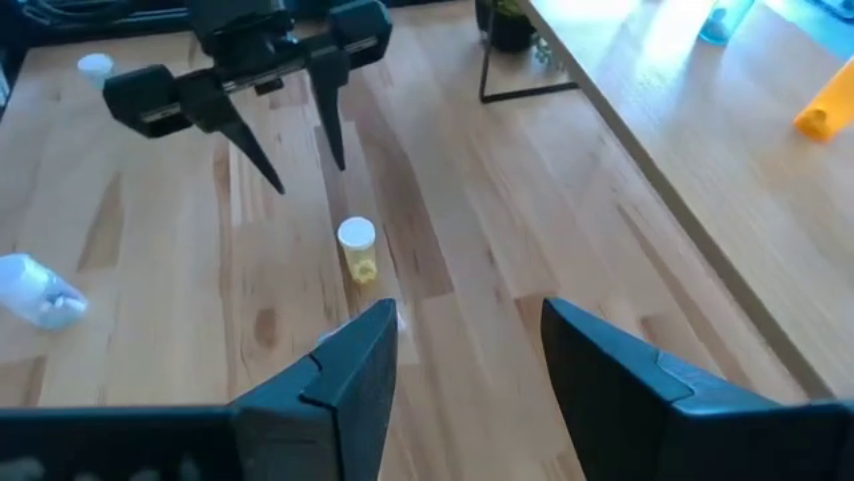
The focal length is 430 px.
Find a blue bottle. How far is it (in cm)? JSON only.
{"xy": [722, 34], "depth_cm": 31.7}
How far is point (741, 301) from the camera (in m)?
0.210
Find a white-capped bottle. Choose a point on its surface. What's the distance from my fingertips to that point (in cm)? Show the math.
Where the fingertips would meet: at (478, 314), depth: about 10.9 cm
White-capped bottle: at (40, 298), depth: about 29.9 cm
Ahead = object depth - fingertip depth = 29.9 - 10.9 = 19.0 cm
Right of the fingertips: about -28.7 cm
Down from the fingertips: about 2.2 cm
Straight-line distance = sqrt(ahead^2 + right^2 + down^2) = sqrt(19.0^2 + (-28.7)^2 + 2.2^2) = 34.5 cm
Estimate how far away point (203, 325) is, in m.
0.334
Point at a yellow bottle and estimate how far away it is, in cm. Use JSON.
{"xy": [825, 115], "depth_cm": 25.6}
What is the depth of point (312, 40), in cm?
29.8
